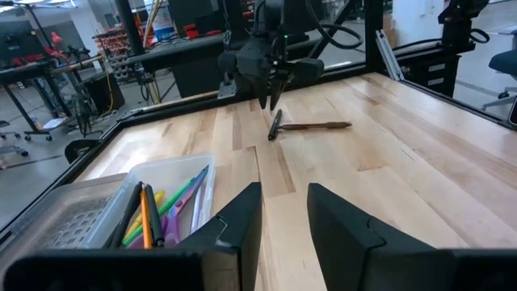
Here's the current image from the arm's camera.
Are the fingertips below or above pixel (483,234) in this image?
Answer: above
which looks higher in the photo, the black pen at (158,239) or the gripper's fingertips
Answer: the gripper's fingertips
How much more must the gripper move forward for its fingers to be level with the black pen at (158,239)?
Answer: roughly 141 mm
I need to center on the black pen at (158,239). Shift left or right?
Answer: left
